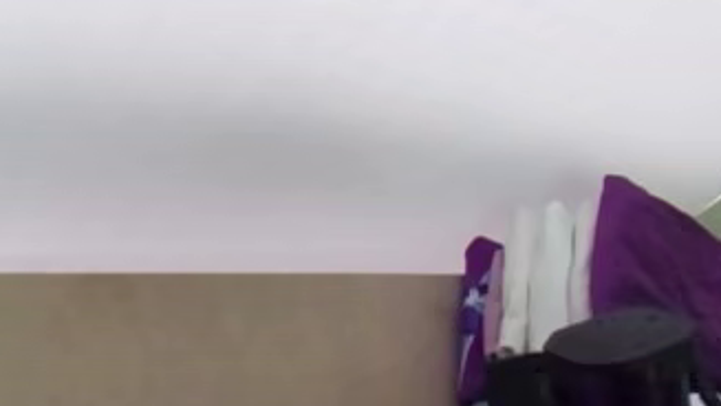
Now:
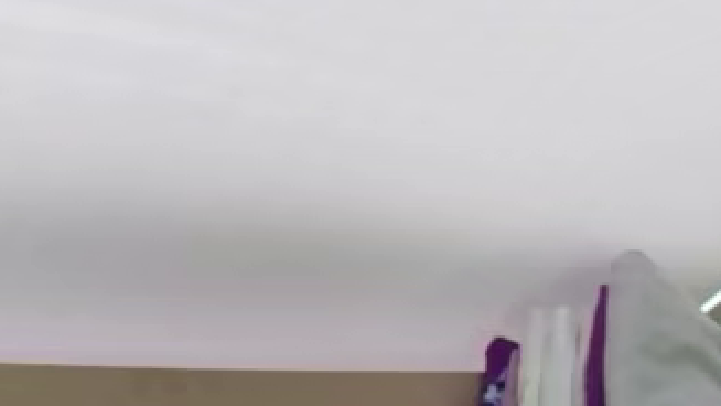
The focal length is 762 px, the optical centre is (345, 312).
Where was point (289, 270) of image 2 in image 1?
[254, 163]
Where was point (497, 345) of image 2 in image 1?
[478, 245]
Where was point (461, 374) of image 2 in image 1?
[439, 276]
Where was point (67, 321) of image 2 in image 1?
[7, 224]
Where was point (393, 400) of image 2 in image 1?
[368, 306]
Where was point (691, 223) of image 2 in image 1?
[686, 125]
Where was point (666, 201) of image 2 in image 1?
[663, 100]
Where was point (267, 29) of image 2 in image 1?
out of view
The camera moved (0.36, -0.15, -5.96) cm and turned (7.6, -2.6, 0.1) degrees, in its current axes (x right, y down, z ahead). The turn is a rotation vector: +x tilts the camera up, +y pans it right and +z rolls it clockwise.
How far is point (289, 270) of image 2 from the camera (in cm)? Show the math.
Match in image 1: (254, 163)
Lens distortion: small
Corrected for the turn = (254, 163) rotated by (-7.6, 2.6, -0.1) degrees = (290, 266)
Shift in y = 266 - 270 = -4 px, too small to triangulate
Estimated depth ≈ 63.7 cm
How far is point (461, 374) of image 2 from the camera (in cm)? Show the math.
Match in image 1: (439, 276)
Lens distortion: small
Corrected for the turn = (439, 276) rotated by (-7.6, 2.6, -0.1) degrees = (475, 377)
Shift in x = 475 - 461 = 14 px
Pixels from centre = 475 - 345 = 130 px
Depth = (focal length × move right - pixels from centre × move ahead) / shift = (762 × 0.36 - 130 × (-5.96)) / 14 = (274.32 - (-774.8)) / 14 = 1049.12 / 14 = 74.9 cm
